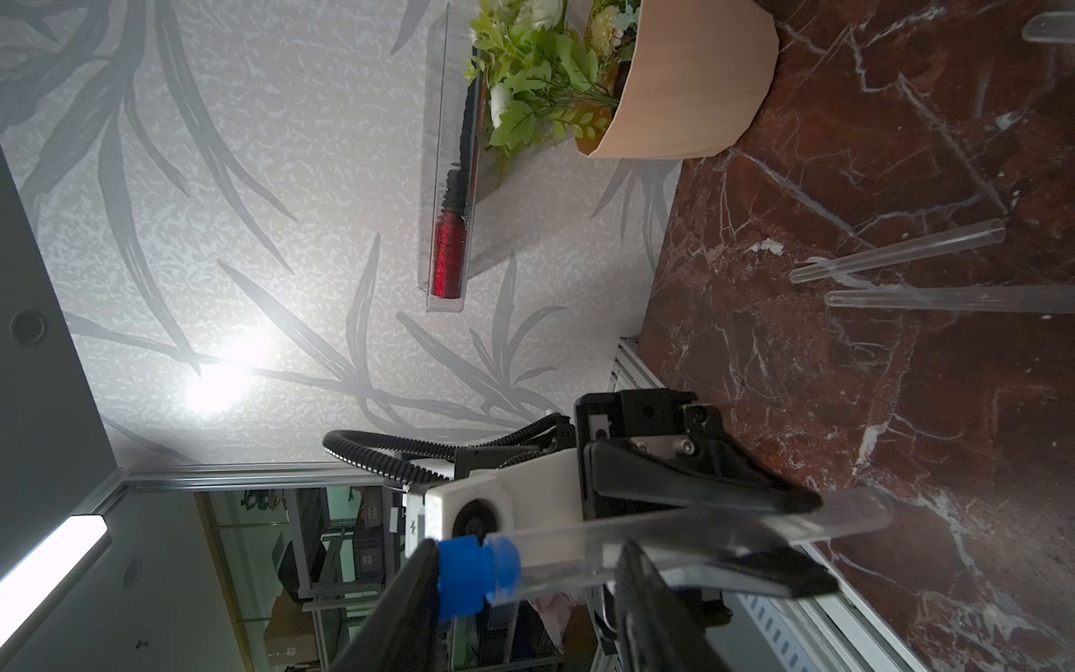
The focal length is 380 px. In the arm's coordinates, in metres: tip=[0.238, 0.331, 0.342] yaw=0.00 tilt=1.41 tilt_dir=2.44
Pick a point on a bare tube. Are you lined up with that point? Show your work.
Bare tube: at (938, 246)
Where the gripper would land, going straight down: (772, 540)
Offset right in the image ≈ -0.084 m (measured parallel to the ground, though from here the point appears right of the landing spot)
Offset up in the image ≈ 0.155 m
Image right, in the arm's axes = (cos(yaw), sin(yaw)) = (cos(0.00), sin(0.00)) = (1.000, 0.000)
Image up, in the arm's axes = (-sin(yaw), cos(yaw)) = (0.000, 1.000)
Move = offset right × image right + offset up × image up = -0.084 × (1.000, 0.000) + 0.155 × (0.000, 1.000) = (-0.084, 0.155) m
New position = tip + move = (0.238, 0.331) + (-0.084, 0.155) = (0.154, 0.486) m
Length of the move = √((-0.084)² + 0.155²) = 0.176 m
Lined up (within 0.02 m)? 0.176 ≥ 0.02, so no
